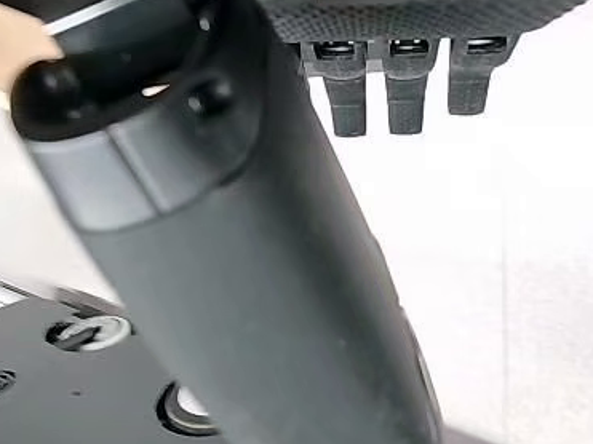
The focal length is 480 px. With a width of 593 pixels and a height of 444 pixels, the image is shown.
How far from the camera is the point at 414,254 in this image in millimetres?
616

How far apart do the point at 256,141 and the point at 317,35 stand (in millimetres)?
34

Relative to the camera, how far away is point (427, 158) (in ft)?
1.86

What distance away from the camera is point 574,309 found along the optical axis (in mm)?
501

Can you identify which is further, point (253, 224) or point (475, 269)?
point (475, 269)

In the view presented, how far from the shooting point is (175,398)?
0.87m

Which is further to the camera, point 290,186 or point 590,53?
point 590,53

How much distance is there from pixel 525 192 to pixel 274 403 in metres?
0.51

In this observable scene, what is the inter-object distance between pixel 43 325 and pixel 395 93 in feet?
3.79

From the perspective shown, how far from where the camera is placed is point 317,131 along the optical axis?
2.56 inches

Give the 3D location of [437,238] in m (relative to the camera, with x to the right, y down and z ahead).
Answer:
(0.177, 0.021, 0.588)

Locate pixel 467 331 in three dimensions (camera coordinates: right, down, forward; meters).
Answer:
(0.216, 0.137, 0.595)

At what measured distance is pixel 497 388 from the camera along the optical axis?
0.59 meters

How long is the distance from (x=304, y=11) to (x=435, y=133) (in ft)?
1.69

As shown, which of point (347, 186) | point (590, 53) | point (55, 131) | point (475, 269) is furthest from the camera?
point (475, 269)

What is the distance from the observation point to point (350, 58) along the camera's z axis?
10.8cm

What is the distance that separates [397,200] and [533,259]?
7.04 inches

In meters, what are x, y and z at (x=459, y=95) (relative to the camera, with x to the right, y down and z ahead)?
(0.056, -0.044, 0.157)

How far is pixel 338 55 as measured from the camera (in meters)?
0.10

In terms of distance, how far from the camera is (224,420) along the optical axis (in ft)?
0.24

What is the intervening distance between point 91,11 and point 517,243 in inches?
21.45

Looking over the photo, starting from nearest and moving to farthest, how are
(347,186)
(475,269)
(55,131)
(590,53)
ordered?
(55,131) < (347,186) < (590,53) < (475,269)
